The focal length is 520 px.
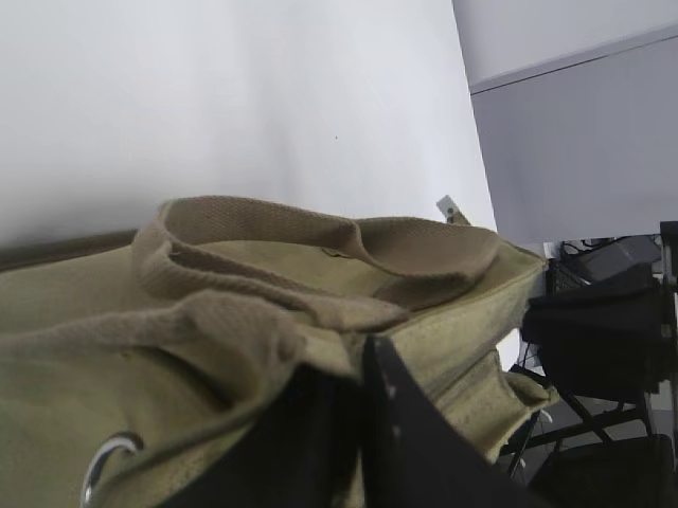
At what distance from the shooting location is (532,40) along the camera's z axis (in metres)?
0.717

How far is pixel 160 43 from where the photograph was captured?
0.274 metres

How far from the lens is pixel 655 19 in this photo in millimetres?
643

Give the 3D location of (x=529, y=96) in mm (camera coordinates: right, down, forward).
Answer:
(473, -348, 1303)

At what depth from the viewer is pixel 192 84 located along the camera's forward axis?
0.289 metres

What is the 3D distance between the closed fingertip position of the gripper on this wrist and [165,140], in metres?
0.195

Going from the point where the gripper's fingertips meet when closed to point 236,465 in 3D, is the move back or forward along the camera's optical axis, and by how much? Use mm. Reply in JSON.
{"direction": "back", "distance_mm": 50}

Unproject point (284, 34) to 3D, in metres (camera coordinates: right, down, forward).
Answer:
(-0.037, -0.139, 0.359)

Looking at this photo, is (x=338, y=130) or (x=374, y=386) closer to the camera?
(x=374, y=386)

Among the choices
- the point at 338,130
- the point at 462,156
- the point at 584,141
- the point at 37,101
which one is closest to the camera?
the point at 37,101

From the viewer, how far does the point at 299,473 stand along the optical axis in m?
0.068

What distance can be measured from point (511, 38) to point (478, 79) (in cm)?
7.2

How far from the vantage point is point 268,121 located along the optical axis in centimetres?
34.0

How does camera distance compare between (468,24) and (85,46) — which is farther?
(468,24)

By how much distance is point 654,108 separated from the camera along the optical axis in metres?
1.139

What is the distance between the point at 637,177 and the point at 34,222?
1.252 metres

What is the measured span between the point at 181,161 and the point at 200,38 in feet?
0.244

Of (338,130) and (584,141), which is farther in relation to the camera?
(584,141)

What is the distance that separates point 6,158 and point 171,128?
83 millimetres

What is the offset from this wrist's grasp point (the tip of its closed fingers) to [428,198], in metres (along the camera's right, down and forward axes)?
(0.090, -0.071, 0.413)

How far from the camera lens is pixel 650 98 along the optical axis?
114.1cm

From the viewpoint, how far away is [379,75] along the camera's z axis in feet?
1.540

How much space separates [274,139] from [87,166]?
133 millimetres

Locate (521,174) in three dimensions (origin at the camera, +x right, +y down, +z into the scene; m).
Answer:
(0.462, -0.158, 1.323)

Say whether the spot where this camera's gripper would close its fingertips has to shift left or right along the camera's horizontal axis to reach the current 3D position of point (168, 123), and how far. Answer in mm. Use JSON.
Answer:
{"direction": "left", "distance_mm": 91}

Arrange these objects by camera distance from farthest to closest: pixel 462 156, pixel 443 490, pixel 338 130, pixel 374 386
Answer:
pixel 462 156 > pixel 338 130 > pixel 374 386 > pixel 443 490

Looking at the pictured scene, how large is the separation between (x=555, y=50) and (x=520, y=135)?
0.625 meters
